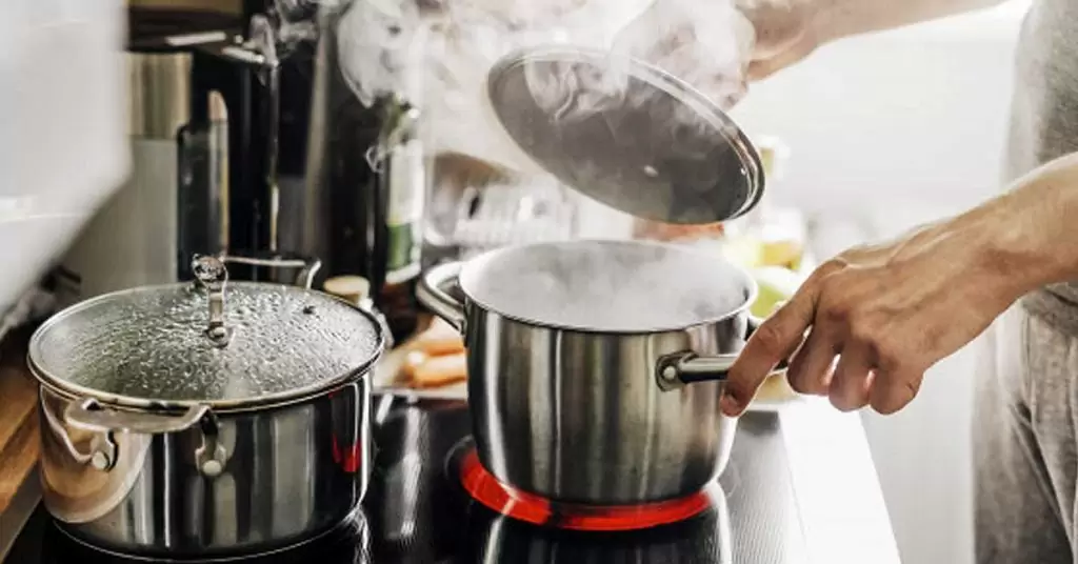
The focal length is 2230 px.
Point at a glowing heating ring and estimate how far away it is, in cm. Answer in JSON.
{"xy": [571, 511], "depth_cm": 159.4}
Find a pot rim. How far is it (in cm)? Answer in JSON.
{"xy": [191, 403], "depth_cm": 142.5}
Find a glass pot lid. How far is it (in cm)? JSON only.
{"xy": [207, 342], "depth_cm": 151.0}
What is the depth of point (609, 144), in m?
1.708
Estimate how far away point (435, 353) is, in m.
1.876
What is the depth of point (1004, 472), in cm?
194.9
